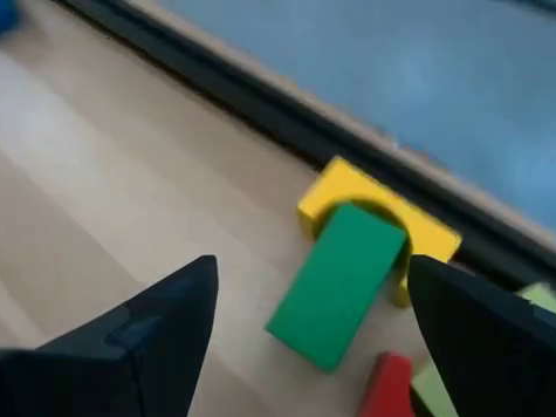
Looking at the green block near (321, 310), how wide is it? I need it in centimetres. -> approximately 2.9 cm
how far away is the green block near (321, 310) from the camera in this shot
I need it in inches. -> approximately 5.6 in
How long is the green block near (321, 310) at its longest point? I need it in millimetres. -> approximately 60 mm
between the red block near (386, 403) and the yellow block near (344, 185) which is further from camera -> the yellow block
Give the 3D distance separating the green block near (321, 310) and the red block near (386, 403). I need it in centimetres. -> approximately 3.8 cm
